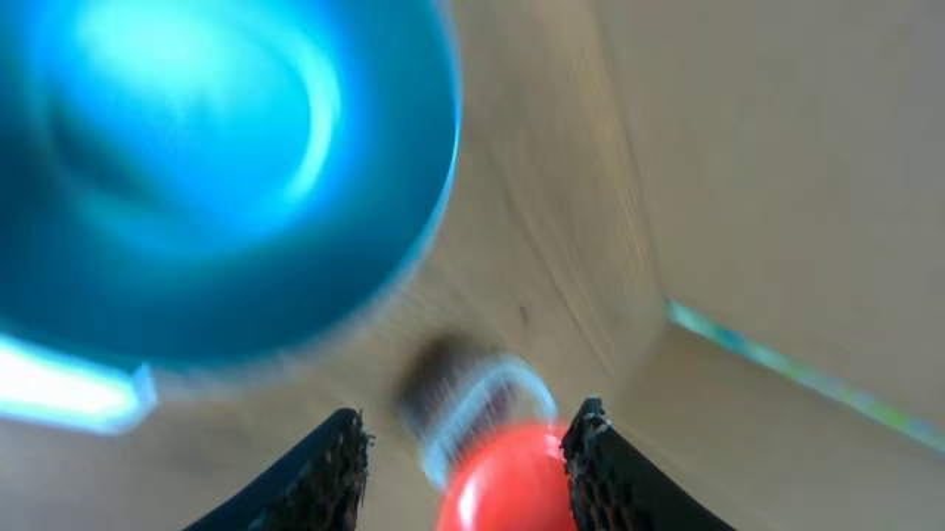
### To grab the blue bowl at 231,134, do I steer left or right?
Left.

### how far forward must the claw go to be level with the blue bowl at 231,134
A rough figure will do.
0.14 m.

